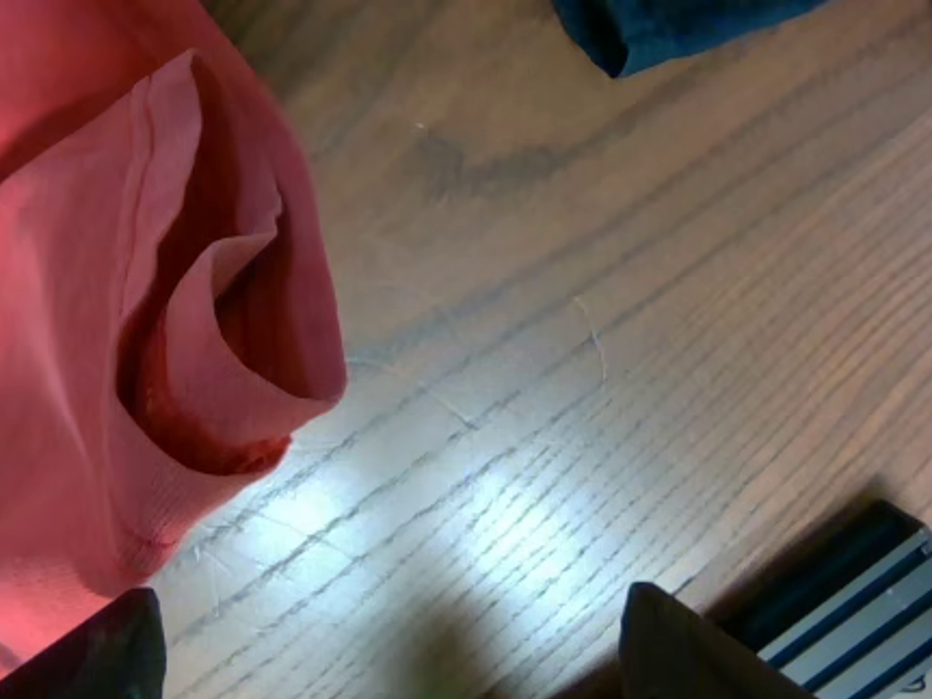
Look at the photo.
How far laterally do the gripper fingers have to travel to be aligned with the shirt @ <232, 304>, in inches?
1.7 inches left
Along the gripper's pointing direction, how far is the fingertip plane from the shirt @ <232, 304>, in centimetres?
10.9 centimetres
